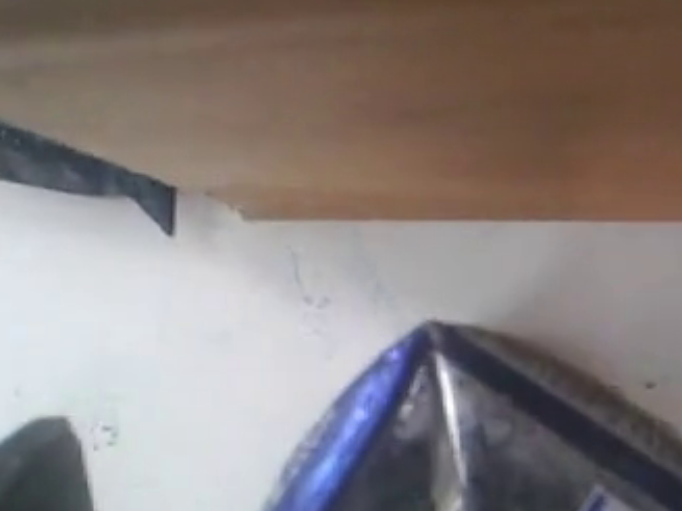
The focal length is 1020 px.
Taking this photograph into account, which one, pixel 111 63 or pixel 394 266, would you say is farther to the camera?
pixel 394 266

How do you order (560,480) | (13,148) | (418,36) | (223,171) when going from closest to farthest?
1. (418,36)
2. (560,480)
3. (223,171)
4. (13,148)

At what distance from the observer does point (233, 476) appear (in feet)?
0.691

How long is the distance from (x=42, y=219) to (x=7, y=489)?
12.3 cm

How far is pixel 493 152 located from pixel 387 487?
0.047m

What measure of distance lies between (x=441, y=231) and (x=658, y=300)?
0.046 meters

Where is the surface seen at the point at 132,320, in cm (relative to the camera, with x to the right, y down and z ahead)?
(-4.3, 1.3, 21.6)

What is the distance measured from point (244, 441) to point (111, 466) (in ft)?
0.089

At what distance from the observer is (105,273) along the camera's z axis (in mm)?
217

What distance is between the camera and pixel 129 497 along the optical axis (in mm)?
213

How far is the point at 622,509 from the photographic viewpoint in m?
0.102

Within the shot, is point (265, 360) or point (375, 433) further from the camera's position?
point (265, 360)

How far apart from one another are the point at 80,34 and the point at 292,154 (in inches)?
2.13

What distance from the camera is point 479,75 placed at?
95mm

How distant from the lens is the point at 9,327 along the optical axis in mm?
219

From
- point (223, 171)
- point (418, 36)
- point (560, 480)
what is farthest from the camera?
point (223, 171)

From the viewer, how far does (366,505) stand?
0.108 metres

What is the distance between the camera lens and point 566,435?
10.4 centimetres

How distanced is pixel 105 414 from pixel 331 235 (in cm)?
5.8

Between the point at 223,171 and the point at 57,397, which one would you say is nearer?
the point at 223,171

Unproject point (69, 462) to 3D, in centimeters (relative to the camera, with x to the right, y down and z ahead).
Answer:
(-3.0, 2.3, 11.8)

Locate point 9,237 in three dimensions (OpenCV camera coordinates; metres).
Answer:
(-0.069, -0.004, 0.220)

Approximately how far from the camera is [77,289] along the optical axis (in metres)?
0.218
